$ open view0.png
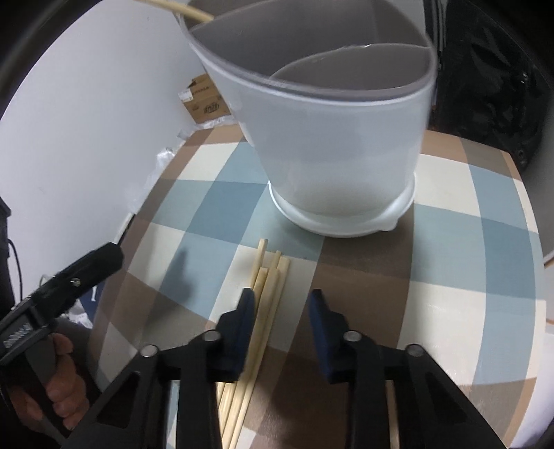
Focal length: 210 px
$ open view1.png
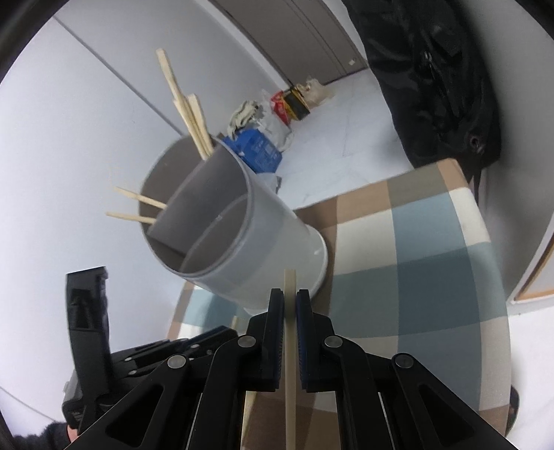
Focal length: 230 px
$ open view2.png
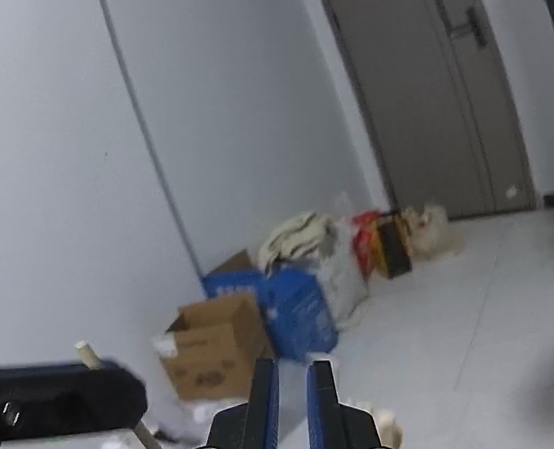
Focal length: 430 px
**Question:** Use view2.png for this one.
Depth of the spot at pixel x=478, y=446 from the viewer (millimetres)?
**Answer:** Close to 765 mm.

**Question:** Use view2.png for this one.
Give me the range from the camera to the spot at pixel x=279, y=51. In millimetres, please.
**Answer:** Estimated at 1958 mm.

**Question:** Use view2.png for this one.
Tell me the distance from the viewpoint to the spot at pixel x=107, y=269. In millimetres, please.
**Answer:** About 1084 mm from the camera.

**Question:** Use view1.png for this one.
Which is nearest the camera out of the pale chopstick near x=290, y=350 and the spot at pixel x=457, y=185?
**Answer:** The pale chopstick near x=290, y=350 is closer.

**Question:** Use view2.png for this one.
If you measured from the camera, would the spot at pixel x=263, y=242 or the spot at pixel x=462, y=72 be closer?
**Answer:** Looks like the spot at pixel x=263, y=242.

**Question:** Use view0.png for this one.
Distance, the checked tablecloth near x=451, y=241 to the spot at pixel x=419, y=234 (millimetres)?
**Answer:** It comes to 25 mm.

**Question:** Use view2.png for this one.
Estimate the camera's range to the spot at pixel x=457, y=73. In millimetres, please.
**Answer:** 2005 mm or so.

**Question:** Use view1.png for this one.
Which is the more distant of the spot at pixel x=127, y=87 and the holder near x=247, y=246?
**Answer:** I'd go with the spot at pixel x=127, y=87.

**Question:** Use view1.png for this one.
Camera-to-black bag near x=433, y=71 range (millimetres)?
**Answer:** 159 mm from the camera.

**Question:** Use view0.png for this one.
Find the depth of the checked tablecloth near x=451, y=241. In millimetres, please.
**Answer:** The depth is 112 mm.

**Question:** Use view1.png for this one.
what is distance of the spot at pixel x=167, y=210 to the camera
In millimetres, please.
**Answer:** Estimated at 188 mm.

